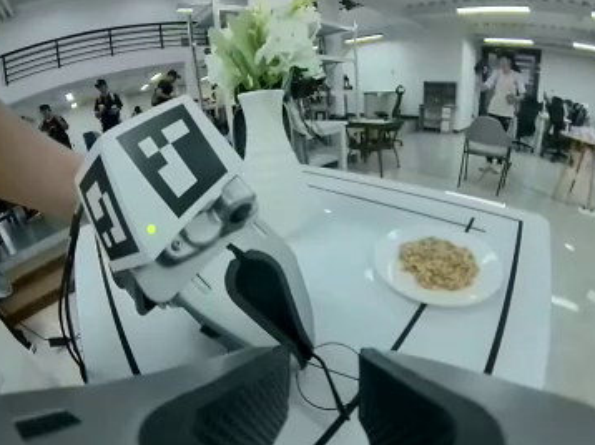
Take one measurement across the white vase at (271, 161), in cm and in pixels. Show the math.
Physical size ≈ 19.7 cm
Opposite edges: (251, 92), (292, 233)
Size in the image = √((292 - 251)² + (233 - 92)²) = 147 px
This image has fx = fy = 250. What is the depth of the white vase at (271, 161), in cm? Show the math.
Distance from the camera = focal length · physical size / size in the image = 250 · 19.7 / 147 = 33.5 cm
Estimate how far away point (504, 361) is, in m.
0.170
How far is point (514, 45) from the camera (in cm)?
361.3
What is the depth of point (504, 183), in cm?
264.4
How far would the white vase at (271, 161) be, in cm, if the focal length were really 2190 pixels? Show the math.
Distance from the camera = focal length · physical size / size in the image = 2190 · 19.7 / 147 = 293.5 cm
